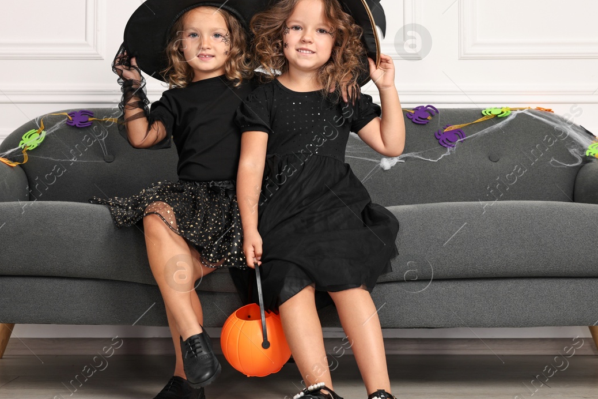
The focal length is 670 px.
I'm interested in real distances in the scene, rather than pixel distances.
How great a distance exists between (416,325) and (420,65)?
1112 millimetres

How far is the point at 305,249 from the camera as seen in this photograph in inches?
54.6

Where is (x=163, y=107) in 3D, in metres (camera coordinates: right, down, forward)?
(-0.33, -0.23, 1.63)

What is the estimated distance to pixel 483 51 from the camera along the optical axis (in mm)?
2316

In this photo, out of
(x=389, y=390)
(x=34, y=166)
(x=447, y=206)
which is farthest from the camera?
(x=34, y=166)

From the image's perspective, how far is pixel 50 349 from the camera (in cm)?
229

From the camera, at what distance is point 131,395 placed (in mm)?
1623

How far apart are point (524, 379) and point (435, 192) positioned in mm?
602

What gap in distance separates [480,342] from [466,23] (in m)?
1.11

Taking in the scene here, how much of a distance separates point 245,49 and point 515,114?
3.34 feet

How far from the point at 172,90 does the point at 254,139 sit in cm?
30

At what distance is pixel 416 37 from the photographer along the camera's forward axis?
7.63 feet

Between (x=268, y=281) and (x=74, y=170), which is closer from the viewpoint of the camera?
(x=268, y=281)

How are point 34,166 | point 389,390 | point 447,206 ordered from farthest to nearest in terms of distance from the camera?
point 34,166
point 447,206
point 389,390

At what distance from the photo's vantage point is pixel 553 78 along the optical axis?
2.32 m

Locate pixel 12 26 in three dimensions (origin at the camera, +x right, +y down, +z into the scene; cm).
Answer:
(-101, -61, 232)

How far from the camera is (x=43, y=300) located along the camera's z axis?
5.11 ft

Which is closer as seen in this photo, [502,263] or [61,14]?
[502,263]

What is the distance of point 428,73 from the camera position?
2.33 m

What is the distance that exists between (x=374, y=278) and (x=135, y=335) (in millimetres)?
1174

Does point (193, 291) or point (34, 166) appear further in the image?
point (34, 166)

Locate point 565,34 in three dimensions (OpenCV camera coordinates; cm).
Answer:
(94, -58, 232)

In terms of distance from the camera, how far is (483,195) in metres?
2.11
